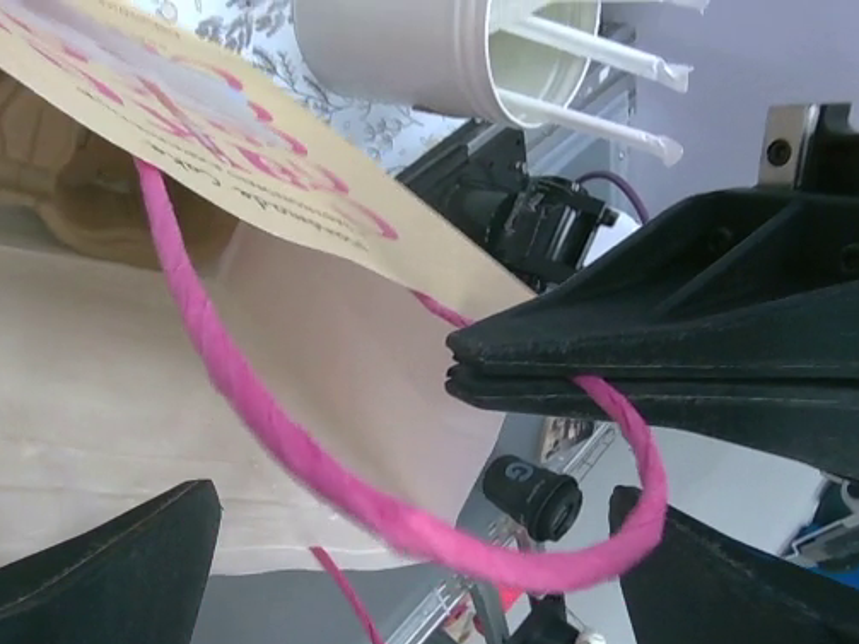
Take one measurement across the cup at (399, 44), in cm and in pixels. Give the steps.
Actual size ≈ 18.2 cm
Opposite edges: (294, 27), (584, 74)
Size in the image = √((584 - 294)² + (74 - 27)²) = 294 px
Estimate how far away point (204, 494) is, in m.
0.142
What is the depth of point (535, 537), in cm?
79.3
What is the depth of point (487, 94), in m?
0.355
